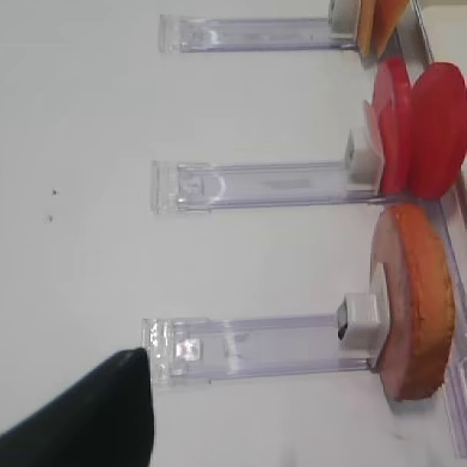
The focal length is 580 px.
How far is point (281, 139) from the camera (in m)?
0.410
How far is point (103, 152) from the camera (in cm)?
39.5
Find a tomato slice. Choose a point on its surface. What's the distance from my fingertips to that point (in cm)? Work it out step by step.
Where the fingertips would meet: at (315, 370), depth ≈ 12.1 cm
Tomato slice: at (441, 94), depth ≈ 32.9 cm
Forward = object depth - fingertip depth = 32.9 - 12.1 = 20.8 cm
Right of the fingertips ≈ 7.2 cm
Down from the fingertips ≈ -10.7 cm
Total distance = √(forward² + right² + down²) = √(20.8² + 7.2² + (-10.7)²) = 24.5 cm
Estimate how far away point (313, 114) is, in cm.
42.5
